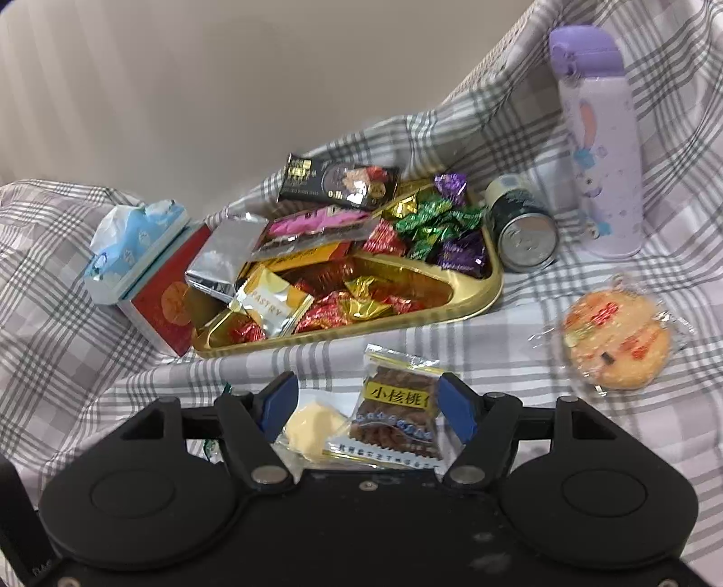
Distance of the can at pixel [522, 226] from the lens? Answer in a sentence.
The can at pixel [522, 226] sits 24.3 cm from the camera.
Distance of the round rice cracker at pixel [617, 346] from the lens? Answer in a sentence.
The round rice cracker at pixel [617, 346] sits 15.6 cm from the camera.
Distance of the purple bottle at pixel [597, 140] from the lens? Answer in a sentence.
The purple bottle at pixel [597, 140] sits 18.8 cm from the camera.
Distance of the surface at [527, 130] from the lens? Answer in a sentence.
The surface at [527, 130] sits 29.3 cm from the camera.
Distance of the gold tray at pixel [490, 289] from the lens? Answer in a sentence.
The gold tray at pixel [490, 289] sits 22.5 cm from the camera.
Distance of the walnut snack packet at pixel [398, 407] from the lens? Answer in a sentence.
The walnut snack packet at pixel [398, 407] sits 17.3 cm from the camera.
